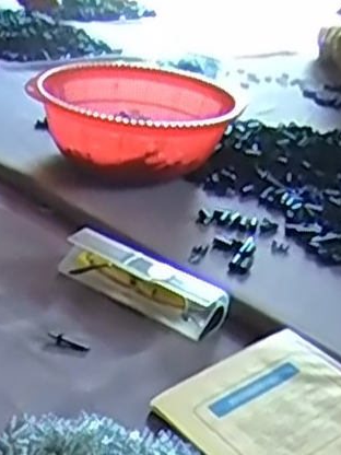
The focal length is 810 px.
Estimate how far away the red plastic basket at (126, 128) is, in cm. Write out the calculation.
Edges: (31, 87), (242, 113)
Actual size ≈ 24.6 cm
Size in the image = √((242 - 31)² + (113 - 87)²) = 213 px
Distance from the camera = focal length · actual size / size in the image = 810 · 24.6 / 213 = 93.5 cm
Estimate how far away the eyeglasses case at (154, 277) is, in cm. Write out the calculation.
Edges: (67, 241), (224, 319)
Actual size ≈ 15.5 cm
Size in the image = √((224 - 67)² + (319 - 241)²) = 175 px
Distance from the camera = focal length · actual size / size in the image = 810 · 15.5 / 175 = 71.7 cm
